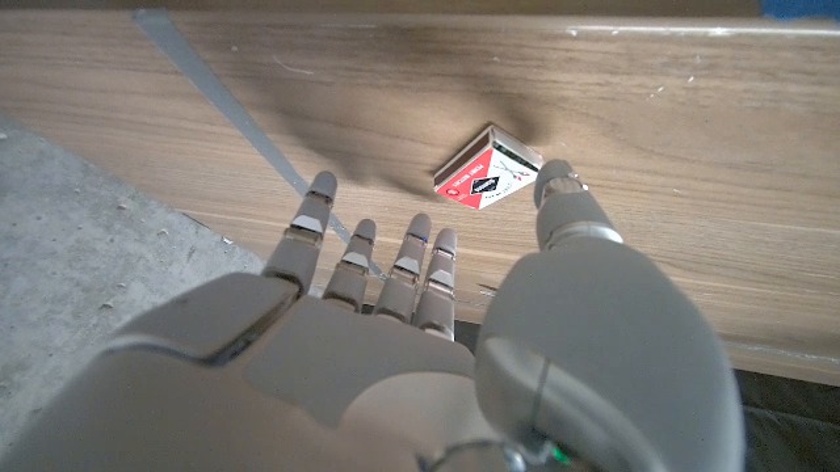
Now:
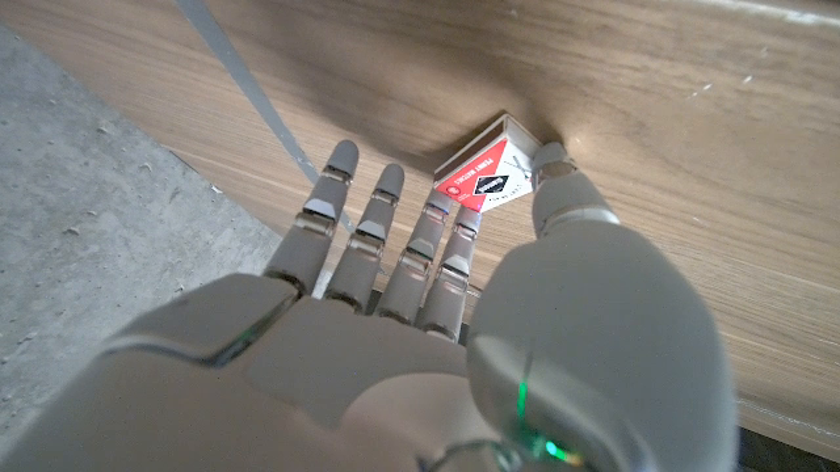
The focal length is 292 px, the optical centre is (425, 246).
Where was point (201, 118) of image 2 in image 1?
[216, 180]
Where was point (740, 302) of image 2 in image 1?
[732, 254]
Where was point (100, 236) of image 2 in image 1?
[131, 305]
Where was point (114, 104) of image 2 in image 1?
[131, 181]
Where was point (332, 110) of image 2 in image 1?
[342, 154]
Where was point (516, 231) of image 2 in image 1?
[519, 228]
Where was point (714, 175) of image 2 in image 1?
[682, 153]
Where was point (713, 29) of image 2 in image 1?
[655, 49]
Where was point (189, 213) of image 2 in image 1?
[206, 267]
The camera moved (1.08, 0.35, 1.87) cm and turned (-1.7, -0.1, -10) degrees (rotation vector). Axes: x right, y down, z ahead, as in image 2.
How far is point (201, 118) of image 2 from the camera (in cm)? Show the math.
Match in image 1: (216, 180)
Lens distortion: small, but non-square pixels can throw off triangulation
Estimated depth ≈ 23.3 cm
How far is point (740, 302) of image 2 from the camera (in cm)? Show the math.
Match in image 1: (732, 254)
Lens distortion: small
Corrected for the turn = (732, 254) rotated by (1.7, 0.1, 10) degrees = (727, 299)
Disparity in x = 727 - 740 = -13 px
Pixels from centre = 727 - 425 = 302 px
Depth = (focal length · move right - pixels from centre · move ahead) / disparity = (292 · 1.08 - 302 · 1.87) / (-13) = (315.36 - 564.74) / (-13) = -249.38 / (-13) = 19.2 cm
